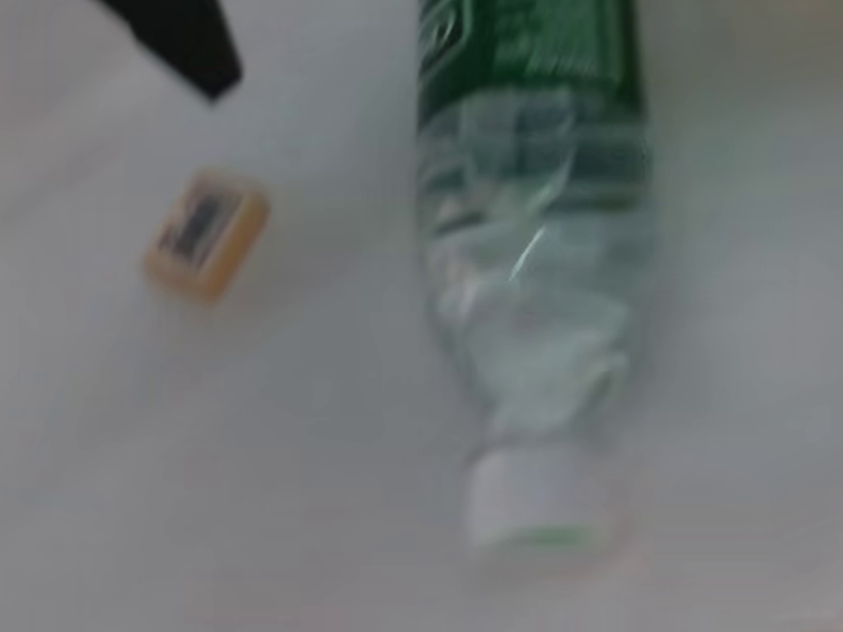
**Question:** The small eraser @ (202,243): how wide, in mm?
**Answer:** That'd be about 24 millimetres.

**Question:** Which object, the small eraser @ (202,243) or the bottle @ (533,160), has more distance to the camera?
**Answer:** The more distant is the small eraser.

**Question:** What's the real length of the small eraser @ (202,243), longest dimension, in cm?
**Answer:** It comes to about 3.6 centimetres.

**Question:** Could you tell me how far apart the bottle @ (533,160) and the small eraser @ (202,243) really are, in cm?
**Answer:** Best guess: 11.0 centimetres.

